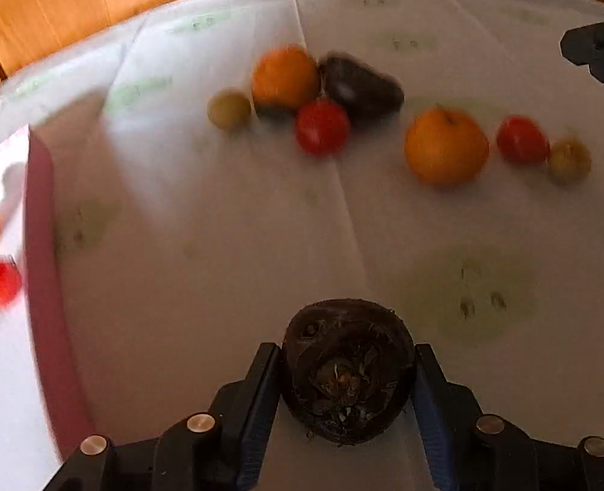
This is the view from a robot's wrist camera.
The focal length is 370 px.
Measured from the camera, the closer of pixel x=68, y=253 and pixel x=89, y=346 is pixel x=89, y=346.
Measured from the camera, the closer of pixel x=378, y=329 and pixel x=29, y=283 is pixel x=378, y=329.
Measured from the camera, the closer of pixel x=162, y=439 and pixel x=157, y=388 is pixel x=162, y=439.
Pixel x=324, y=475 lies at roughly 106 millimetres from the camera.
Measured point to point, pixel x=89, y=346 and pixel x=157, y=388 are 42 millimetres apart.
